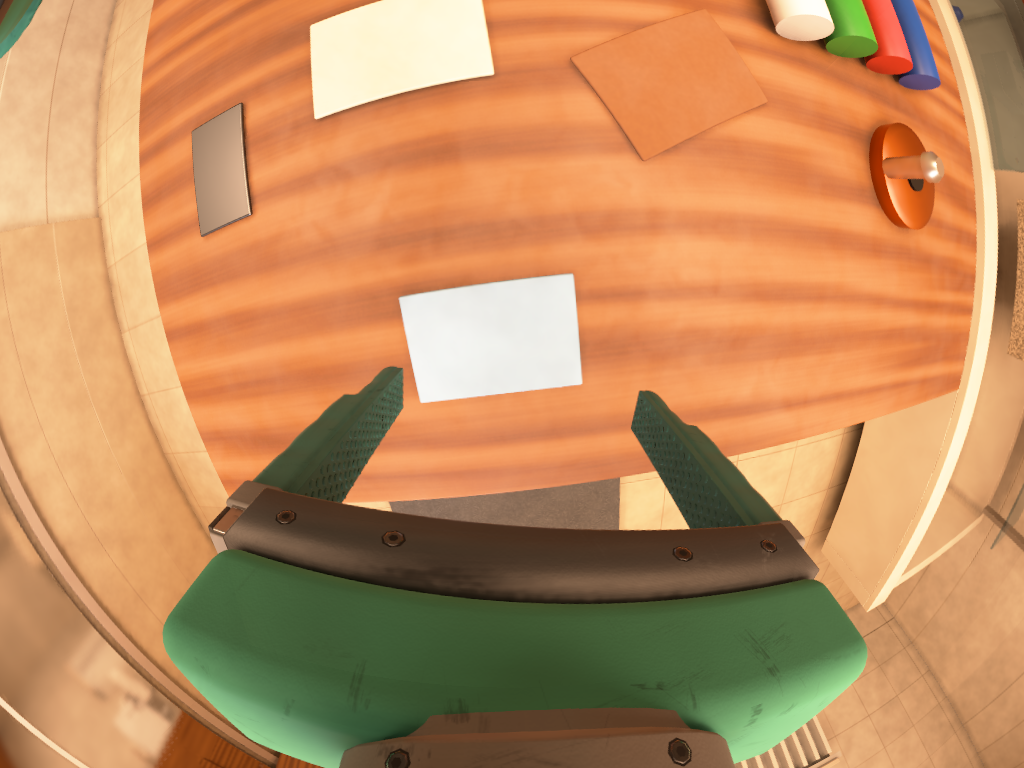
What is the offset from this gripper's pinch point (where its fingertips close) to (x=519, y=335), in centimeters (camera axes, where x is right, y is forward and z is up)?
(0.0, 5.5, 4.1)

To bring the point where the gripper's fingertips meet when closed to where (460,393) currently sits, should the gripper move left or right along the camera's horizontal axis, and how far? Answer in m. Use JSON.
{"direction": "left", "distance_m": 0.042}

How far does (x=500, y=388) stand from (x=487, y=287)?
7.2 cm

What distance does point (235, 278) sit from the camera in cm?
24.7

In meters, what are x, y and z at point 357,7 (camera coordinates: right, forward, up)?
(-0.114, 0.172, 0.279)

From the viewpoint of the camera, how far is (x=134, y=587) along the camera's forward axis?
0.903 metres

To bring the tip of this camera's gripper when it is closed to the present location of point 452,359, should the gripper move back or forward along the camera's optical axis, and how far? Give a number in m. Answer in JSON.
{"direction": "forward", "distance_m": 0.061}

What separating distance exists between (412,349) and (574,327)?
0.114 meters

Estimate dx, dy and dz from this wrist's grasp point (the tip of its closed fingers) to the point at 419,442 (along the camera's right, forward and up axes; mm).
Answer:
(-78, 88, -38)

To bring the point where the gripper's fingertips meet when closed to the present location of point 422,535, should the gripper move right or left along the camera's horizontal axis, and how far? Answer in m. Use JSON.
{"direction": "left", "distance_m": 0.022}

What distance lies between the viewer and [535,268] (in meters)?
0.249

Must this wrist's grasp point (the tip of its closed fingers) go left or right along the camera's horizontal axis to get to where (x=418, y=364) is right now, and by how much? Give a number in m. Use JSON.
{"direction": "left", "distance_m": 0.071}

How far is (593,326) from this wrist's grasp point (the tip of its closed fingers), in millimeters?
90

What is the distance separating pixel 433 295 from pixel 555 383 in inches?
4.15

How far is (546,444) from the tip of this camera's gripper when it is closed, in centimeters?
9.9

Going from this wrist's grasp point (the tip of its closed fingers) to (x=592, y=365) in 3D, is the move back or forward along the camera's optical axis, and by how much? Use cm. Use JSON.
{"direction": "forward", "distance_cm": 6.5}

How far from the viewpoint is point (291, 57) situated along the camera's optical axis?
0.603ft

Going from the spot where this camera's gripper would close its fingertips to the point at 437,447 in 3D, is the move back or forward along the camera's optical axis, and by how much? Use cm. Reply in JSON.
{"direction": "forward", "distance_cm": 9.0}

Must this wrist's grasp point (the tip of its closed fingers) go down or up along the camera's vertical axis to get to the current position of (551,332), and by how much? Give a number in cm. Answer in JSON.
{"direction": "up", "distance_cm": 4.4}

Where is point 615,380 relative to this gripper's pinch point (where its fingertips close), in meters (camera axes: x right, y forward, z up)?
(0.071, 0.069, 0.011)
